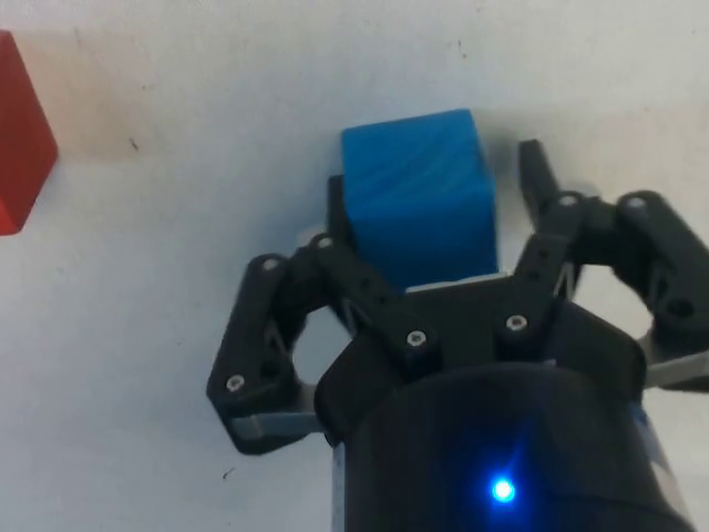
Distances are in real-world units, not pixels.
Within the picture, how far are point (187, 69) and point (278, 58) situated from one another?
0.105 ft

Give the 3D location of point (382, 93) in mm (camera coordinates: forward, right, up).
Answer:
(243, 9, 66)

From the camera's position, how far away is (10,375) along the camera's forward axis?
35.3 centimetres

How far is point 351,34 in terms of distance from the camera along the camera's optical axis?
0.227 m

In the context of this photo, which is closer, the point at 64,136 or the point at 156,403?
the point at 64,136

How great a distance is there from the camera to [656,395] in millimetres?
380

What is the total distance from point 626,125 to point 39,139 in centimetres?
21.4

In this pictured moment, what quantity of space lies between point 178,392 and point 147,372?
2.2cm

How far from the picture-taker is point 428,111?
0.249 m

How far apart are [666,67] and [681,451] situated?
0.274 meters

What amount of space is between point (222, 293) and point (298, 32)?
0.132 meters

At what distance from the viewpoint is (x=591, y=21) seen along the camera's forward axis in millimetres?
227

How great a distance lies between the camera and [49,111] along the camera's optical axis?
0.245 meters

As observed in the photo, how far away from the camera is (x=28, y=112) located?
232 mm

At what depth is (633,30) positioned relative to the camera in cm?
22.9

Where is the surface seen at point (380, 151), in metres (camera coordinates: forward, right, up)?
(0.246, 0.009, 0.046)

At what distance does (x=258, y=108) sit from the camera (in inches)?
9.68

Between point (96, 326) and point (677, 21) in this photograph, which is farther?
point (96, 326)

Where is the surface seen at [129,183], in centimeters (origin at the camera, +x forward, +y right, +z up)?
(26.8, -9.0, 3.7)

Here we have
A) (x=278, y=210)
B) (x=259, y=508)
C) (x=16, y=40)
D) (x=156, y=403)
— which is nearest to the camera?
(x=16, y=40)

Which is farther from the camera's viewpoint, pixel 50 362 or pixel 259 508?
pixel 259 508

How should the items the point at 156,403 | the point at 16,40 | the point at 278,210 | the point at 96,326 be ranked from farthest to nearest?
the point at 156,403
the point at 96,326
the point at 278,210
the point at 16,40
